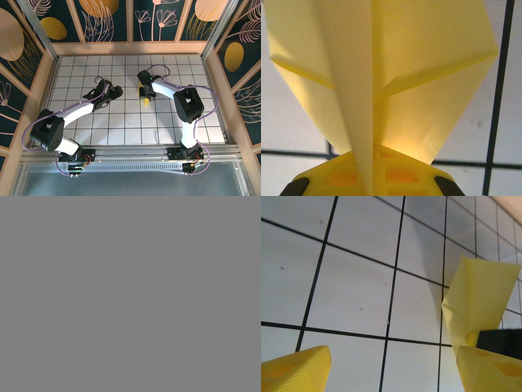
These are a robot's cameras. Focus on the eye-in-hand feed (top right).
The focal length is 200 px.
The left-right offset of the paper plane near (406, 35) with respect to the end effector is 2.0cm right.
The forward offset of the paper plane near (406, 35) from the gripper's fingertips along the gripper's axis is 4.0cm.
